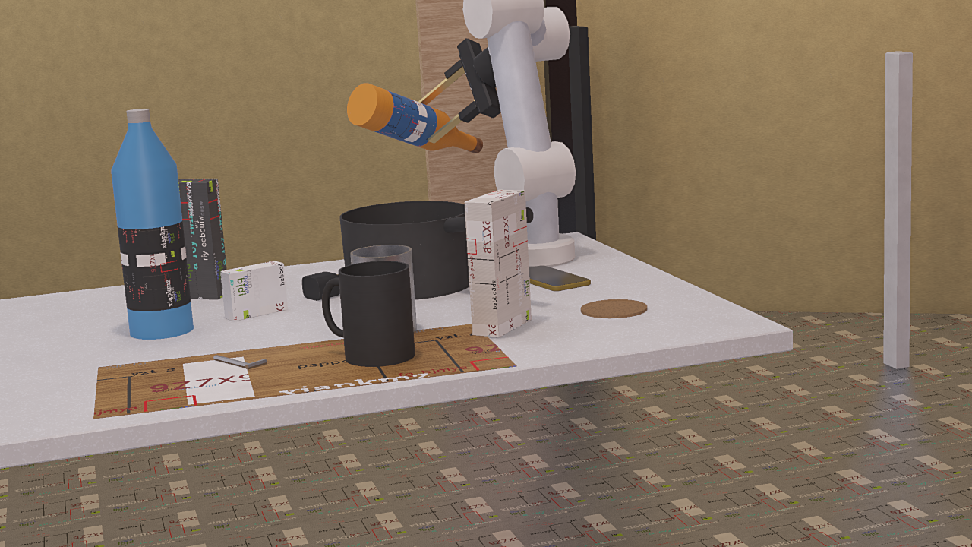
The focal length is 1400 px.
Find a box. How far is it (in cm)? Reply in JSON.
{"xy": [254, 290], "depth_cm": 201.2}
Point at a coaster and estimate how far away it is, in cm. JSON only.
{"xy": [613, 308], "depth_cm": 193.4}
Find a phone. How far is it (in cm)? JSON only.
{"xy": [555, 279], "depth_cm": 211.3}
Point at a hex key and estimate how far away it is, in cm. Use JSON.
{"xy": [240, 362], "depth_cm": 176.0}
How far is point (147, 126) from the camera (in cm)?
189.7
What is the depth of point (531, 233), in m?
2.25
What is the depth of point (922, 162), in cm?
489.5
